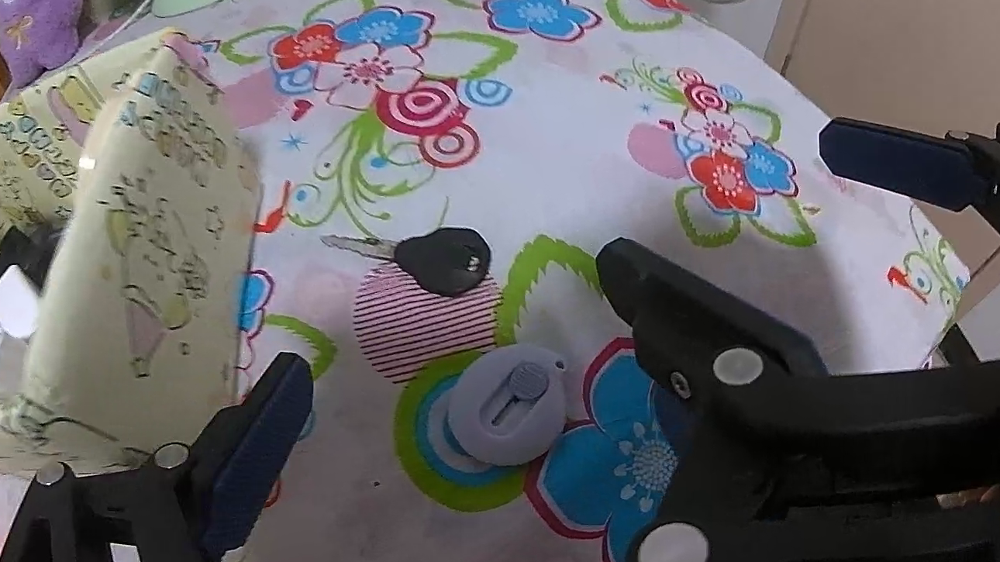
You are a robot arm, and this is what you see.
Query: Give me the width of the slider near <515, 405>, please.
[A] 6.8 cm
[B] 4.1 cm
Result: B
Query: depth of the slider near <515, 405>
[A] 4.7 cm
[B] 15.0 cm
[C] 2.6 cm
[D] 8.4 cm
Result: B
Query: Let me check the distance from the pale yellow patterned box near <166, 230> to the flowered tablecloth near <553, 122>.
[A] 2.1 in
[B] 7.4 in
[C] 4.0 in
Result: B
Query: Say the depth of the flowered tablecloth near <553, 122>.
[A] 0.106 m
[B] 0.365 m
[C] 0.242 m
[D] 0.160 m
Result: C
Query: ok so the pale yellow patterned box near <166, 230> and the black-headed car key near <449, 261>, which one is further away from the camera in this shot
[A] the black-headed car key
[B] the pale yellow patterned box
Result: A
